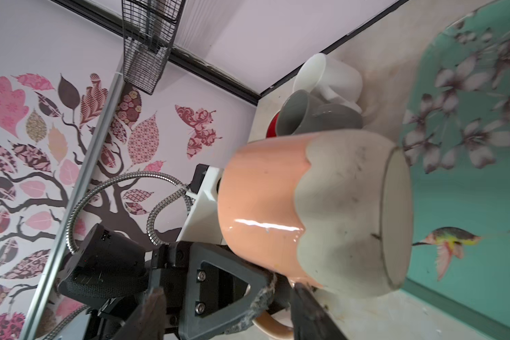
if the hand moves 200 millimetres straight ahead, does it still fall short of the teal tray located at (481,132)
Nope.
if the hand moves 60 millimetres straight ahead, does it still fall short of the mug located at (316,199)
Nope.
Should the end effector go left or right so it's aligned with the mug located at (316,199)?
Right.
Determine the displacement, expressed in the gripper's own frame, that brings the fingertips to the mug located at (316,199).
40 millimetres to the right; 29 millimetres up; 26 millimetres forward.
